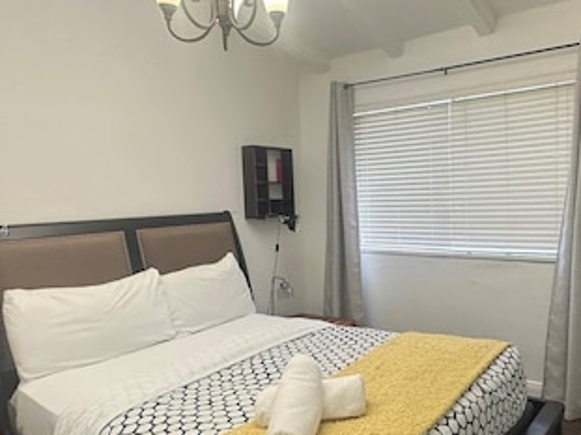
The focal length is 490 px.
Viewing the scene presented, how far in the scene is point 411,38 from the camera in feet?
11.6

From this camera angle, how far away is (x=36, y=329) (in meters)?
2.40

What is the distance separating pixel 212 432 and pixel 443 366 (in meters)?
0.95

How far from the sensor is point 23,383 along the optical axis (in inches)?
92.6

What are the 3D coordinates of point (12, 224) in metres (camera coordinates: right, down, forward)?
(-1.35, 0.04, 2.69)

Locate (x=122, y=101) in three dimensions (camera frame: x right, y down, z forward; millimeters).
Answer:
(-971, -689, 3149)

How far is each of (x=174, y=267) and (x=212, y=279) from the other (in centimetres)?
25

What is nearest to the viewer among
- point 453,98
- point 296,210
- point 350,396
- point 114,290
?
point 350,396

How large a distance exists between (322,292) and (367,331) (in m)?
1.51

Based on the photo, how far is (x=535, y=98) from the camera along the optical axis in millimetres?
3000

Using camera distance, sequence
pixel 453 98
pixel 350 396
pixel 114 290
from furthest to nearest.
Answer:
pixel 453 98 → pixel 114 290 → pixel 350 396

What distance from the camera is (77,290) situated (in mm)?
2612

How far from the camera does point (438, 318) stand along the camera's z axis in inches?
139

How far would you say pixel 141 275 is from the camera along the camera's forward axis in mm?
2858

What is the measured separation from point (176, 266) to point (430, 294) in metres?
1.82

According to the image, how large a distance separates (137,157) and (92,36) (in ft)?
2.33

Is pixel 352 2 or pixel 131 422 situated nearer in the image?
pixel 131 422

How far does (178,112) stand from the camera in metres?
3.43

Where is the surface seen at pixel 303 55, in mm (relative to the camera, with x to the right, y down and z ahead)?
(133, -1272, 3900)

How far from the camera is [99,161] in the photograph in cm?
304

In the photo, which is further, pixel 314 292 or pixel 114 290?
pixel 314 292

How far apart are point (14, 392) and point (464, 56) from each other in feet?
10.7

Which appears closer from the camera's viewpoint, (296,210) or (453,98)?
(453,98)
